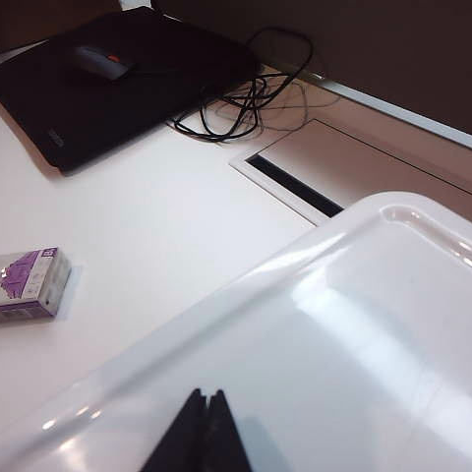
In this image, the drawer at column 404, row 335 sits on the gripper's right.
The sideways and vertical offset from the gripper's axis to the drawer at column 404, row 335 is 3.6 inches to the right and 3.8 inches down.
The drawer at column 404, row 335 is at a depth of 9.8 inches.
